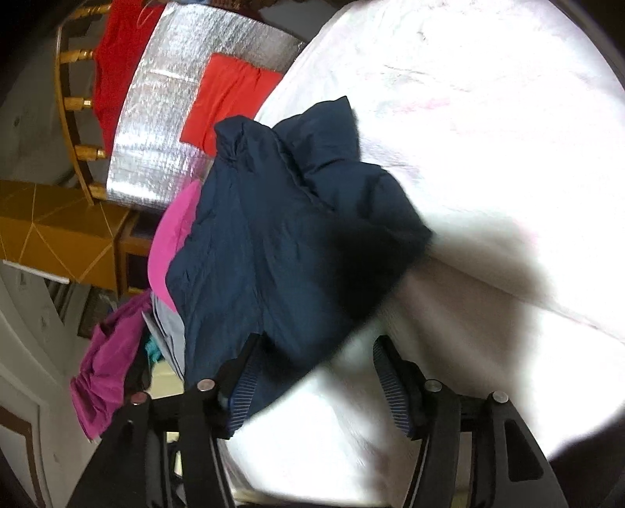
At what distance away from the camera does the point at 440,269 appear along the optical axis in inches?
4.05

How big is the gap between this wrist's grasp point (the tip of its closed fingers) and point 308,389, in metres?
0.07

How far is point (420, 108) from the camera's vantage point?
4.64 inches

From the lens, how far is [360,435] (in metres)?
0.13

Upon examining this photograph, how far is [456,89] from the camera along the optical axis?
0.09m

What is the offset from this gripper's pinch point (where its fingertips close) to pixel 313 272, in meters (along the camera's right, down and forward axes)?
(-0.003, -0.036, 0.003)

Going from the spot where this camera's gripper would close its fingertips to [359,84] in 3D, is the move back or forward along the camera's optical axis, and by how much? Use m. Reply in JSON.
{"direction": "forward", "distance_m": 0.057}

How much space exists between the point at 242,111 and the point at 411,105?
0.69 m

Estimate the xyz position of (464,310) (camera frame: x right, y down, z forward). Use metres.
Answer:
(0.066, 0.017, 0.092)

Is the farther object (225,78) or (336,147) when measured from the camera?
(225,78)

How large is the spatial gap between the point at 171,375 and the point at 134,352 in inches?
7.12

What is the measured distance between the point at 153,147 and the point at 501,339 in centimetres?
116.5

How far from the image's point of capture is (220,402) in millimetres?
72

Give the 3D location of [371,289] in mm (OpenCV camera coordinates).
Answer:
(27, 9, 116)

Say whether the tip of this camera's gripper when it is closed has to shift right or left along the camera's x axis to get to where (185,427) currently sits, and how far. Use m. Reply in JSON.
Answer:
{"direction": "left", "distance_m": 0.041}

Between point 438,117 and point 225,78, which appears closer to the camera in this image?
point 438,117

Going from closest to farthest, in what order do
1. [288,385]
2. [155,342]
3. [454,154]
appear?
[454,154]
[288,385]
[155,342]

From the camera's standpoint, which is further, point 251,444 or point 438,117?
point 251,444

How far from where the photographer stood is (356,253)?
0.392 ft

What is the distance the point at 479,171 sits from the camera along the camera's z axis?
86 millimetres

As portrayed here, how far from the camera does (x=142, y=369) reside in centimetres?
70.5

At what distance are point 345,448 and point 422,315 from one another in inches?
4.52

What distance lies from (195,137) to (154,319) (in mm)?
742

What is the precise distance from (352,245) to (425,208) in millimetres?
43

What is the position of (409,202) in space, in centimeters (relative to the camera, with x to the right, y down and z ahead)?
(4.8, -3.6, 11.3)

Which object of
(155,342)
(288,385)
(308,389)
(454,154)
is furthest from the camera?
(155,342)

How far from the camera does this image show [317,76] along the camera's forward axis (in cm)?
28.1
